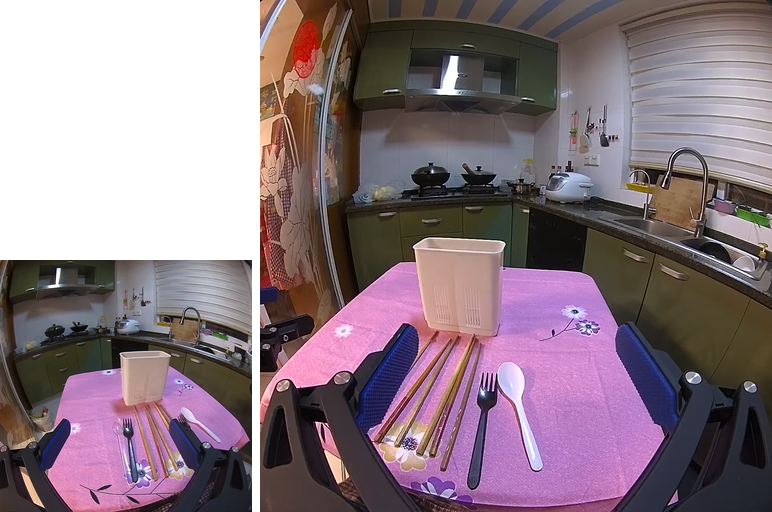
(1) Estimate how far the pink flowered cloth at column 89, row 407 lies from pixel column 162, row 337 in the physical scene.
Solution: 1412 millimetres
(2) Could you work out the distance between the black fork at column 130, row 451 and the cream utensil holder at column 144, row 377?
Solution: 200 millimetres
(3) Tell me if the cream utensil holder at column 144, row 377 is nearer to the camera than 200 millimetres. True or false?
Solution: false
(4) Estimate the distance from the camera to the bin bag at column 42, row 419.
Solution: 950 millimetres
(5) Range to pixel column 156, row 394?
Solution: 381 millimetres
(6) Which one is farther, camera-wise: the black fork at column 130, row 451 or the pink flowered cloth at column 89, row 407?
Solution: the pink flowered cloth
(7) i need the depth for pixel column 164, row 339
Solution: 1222 millimetres
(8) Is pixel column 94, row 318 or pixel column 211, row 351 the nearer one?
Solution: pixel column 211, row 351
